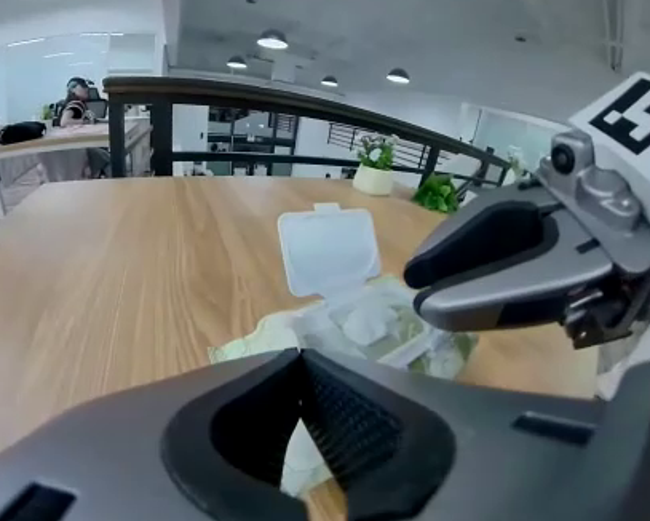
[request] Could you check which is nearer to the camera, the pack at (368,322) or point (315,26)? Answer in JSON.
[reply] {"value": "pack at (368,322)"}
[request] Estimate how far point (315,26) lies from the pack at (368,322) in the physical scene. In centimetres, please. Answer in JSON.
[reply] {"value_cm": 574.7}
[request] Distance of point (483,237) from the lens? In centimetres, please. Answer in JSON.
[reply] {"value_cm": 14.6}
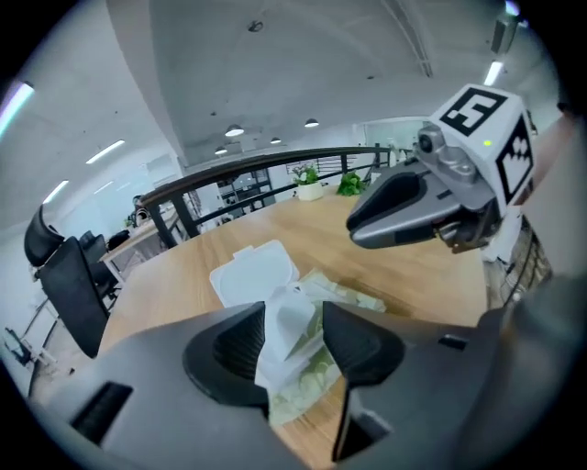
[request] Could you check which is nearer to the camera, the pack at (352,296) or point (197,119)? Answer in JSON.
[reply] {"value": "pack at (352,296)"}
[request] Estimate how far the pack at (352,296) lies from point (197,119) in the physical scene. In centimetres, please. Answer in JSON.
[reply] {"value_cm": 522.7}
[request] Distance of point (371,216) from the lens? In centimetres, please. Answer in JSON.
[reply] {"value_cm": 14.4}
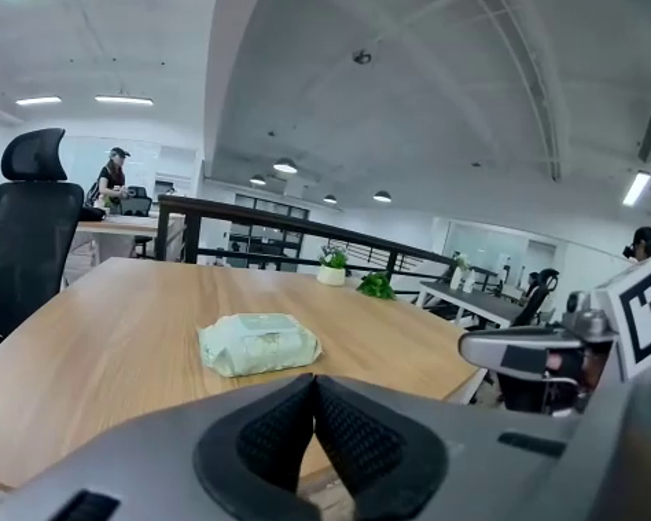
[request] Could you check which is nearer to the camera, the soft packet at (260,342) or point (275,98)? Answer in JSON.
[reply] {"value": "soft packet at (260,342)"}
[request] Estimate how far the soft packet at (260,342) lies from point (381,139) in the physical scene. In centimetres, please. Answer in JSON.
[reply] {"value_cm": 507.2}
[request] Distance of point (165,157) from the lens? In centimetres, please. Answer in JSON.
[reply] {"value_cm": 382.6}
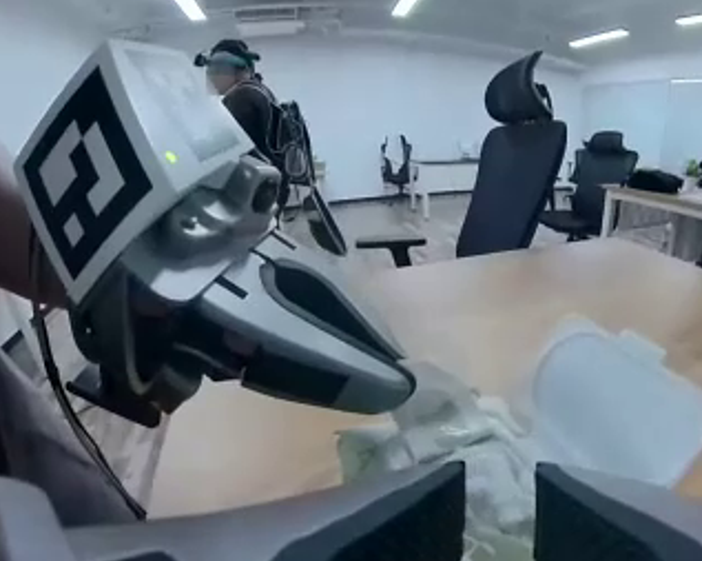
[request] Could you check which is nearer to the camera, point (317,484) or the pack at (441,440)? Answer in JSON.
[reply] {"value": "pack at (441,440)"}
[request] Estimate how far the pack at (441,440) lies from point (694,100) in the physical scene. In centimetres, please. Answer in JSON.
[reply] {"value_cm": 578.6}
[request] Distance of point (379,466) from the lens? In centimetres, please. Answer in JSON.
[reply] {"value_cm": 15.1}
